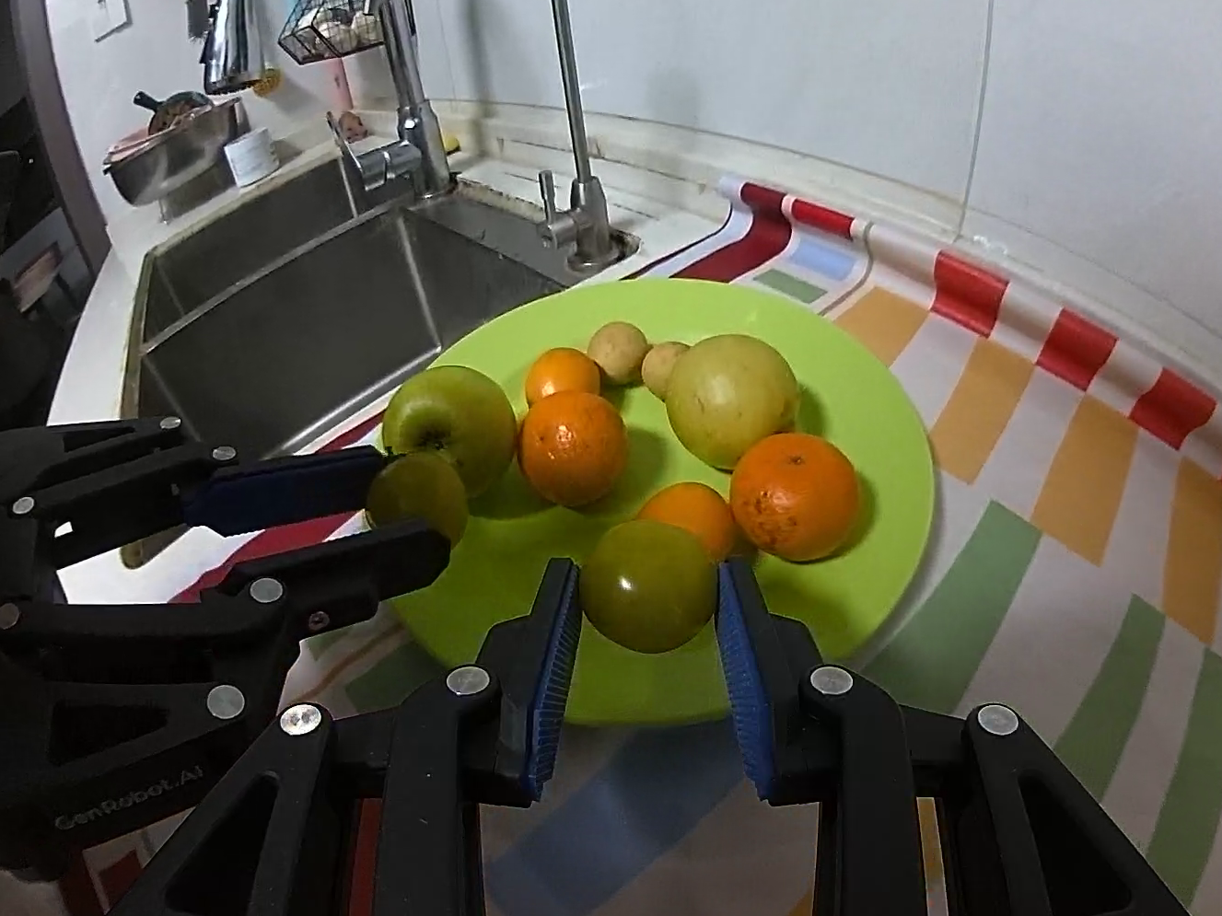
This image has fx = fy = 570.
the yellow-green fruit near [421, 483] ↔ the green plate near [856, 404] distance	0.171 m.
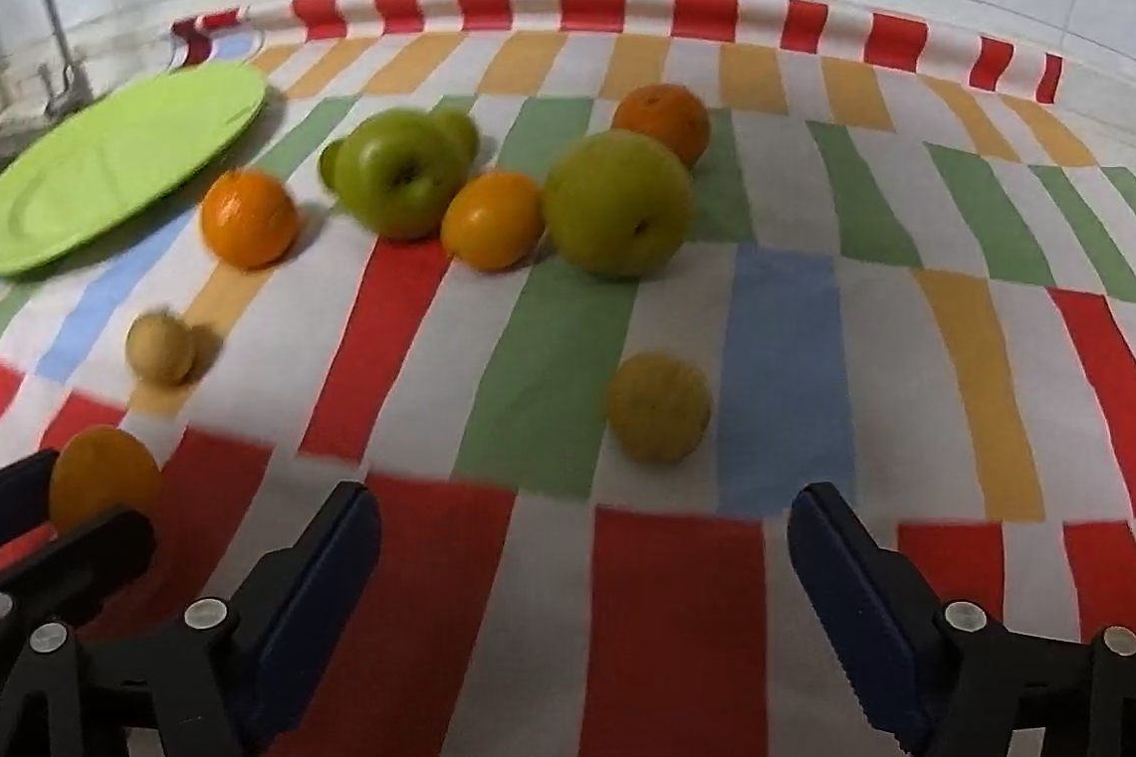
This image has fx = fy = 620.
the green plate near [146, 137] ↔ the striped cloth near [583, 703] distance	0.390 m.
